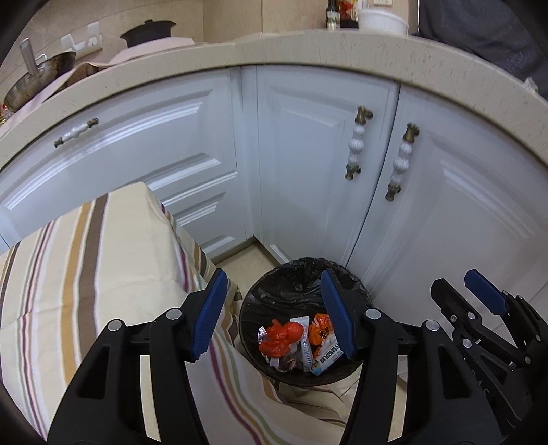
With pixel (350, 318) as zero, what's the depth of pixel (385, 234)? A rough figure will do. 0.25 metres
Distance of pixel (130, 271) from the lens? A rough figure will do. 0.17 metres
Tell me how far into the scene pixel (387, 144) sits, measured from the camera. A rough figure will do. 0.26 metres
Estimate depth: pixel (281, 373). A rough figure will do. 0.33 metres
